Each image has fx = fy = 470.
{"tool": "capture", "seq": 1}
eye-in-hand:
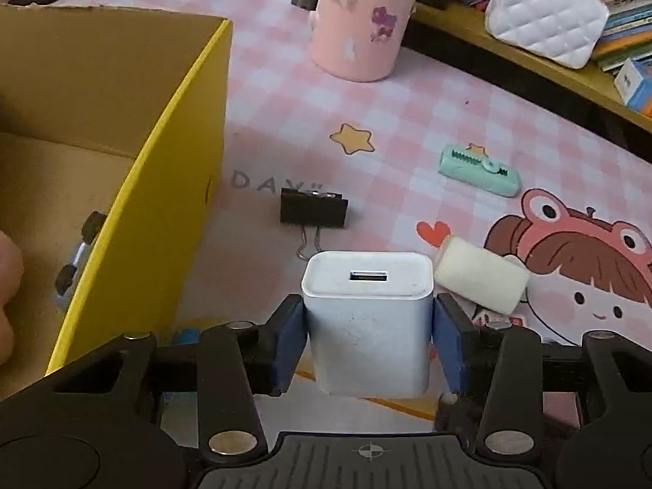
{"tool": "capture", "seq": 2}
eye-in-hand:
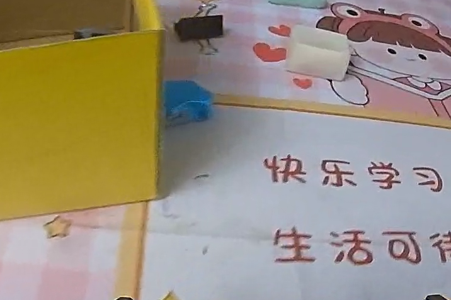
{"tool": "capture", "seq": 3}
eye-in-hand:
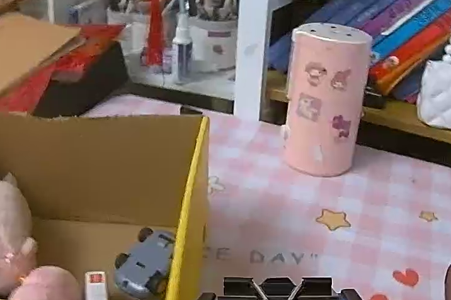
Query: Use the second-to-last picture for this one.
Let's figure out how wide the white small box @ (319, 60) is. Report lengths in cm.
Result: 5.7 cm.
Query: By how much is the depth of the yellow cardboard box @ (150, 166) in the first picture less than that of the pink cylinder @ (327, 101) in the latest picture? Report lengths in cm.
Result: 35.3 cm.
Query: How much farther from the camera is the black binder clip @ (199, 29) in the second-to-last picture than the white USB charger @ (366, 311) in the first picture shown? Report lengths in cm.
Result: 28.9 cm.
